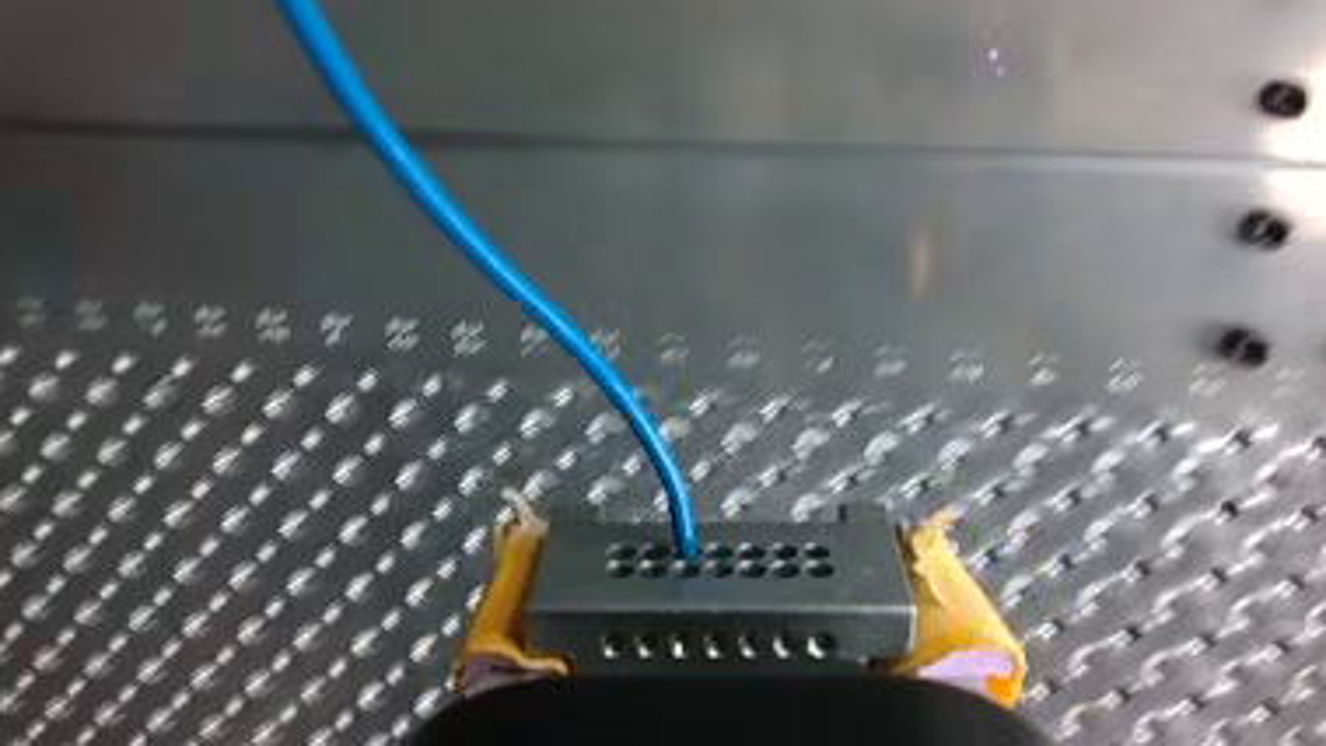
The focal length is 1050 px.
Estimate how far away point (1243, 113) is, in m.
0.250
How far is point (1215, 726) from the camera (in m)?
0.301
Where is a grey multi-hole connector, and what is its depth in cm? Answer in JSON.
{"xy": [792, 600], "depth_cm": 12.0}
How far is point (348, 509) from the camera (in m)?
0.326
